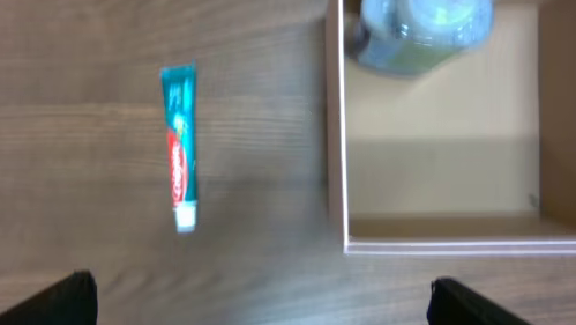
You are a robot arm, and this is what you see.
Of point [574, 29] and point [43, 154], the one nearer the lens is point [574, 29].
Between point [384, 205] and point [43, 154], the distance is 0.326 metres.
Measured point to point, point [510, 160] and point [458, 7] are 0.192 metres apart.
